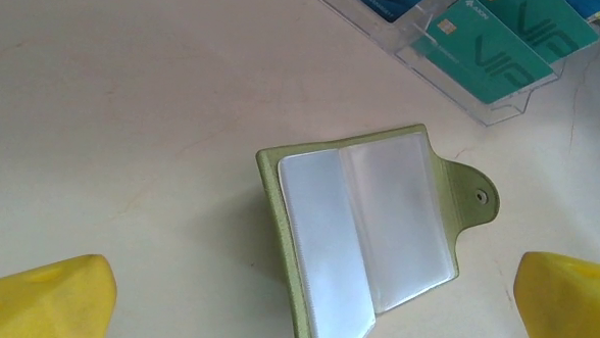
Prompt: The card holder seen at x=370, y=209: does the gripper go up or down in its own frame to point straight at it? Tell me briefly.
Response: Move the gripper down.

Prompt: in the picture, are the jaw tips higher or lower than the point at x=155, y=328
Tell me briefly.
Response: In the picture, the jaw tips appear higher than the point at x=155, y=328.

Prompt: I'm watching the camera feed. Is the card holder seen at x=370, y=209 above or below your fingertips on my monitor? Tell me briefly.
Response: The card holder seen at x=370, y=209 appears above the fingertips in the picture.

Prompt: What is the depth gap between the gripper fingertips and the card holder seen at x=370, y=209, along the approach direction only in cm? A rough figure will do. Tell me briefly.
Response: The card holder seen at x=370, y=209: 13 cm.

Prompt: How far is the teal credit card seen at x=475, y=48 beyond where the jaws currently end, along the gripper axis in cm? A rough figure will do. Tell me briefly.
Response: 20 cm.

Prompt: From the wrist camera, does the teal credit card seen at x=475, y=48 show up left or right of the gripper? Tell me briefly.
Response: Right, I think.

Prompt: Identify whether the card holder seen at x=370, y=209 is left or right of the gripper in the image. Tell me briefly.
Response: Right, as far as I can tell.

